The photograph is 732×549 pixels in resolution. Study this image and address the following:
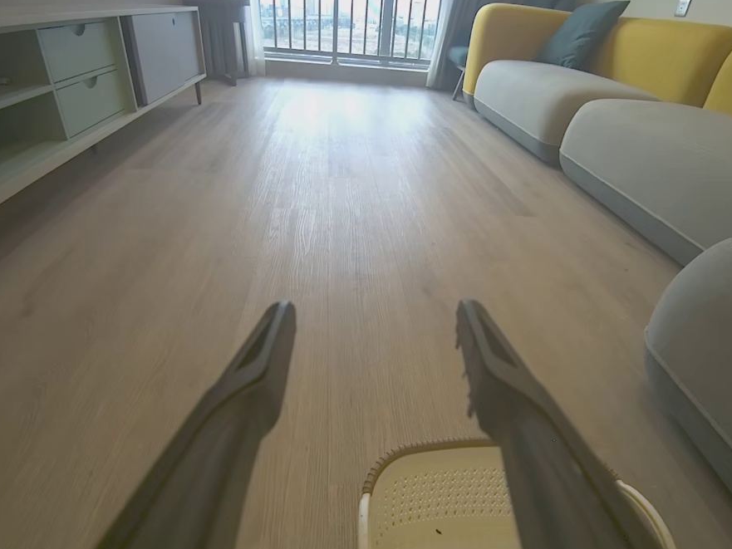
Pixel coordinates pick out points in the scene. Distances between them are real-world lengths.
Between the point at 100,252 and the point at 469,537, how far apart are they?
3.518 feet

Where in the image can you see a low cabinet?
(8, 109)

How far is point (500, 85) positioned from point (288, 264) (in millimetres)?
1925

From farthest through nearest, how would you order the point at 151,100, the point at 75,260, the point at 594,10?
1. the point at 594,10
2. the point at 151,100
3. the point at 75,260

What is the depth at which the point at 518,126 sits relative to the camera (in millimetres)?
2052

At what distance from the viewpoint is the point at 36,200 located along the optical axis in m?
1.306

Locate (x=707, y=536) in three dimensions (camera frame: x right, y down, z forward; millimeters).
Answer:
(486, 376, 538)

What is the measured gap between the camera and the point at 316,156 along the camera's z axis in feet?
5.922

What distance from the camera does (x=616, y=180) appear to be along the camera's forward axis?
1356 mm

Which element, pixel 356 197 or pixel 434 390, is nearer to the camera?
pixel 434 390

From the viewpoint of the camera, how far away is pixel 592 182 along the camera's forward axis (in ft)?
4.908

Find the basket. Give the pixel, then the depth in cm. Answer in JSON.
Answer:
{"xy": [432, 507], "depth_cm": 52.7}

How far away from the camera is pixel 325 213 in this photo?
1.327 metres

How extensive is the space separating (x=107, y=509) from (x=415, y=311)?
0.636 meters

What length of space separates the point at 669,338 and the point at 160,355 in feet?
2.981

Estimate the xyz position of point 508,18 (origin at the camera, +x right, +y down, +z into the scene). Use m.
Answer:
(0.925, -1.669, 2.517)

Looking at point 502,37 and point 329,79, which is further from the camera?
point 329,79

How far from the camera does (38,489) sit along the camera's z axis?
0.577 meters

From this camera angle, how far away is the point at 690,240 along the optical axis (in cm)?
106.3
